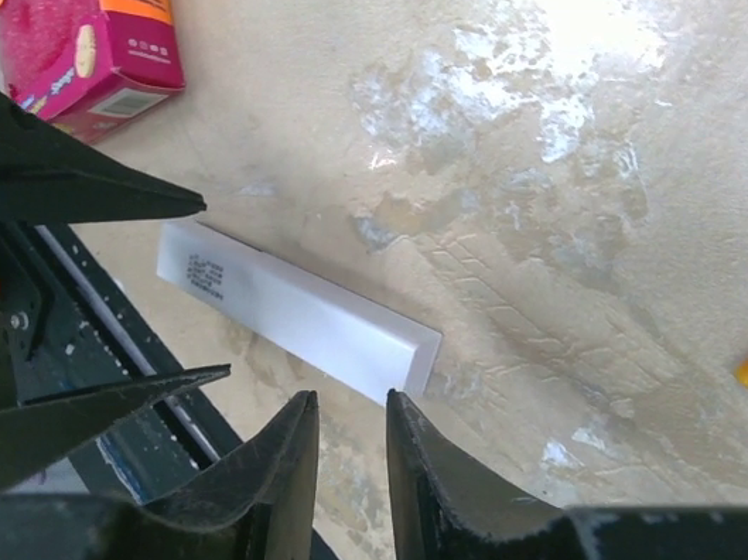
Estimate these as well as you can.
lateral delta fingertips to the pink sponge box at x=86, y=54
Left 12.5 cm.
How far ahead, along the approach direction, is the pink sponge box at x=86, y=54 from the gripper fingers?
18.6 cm.
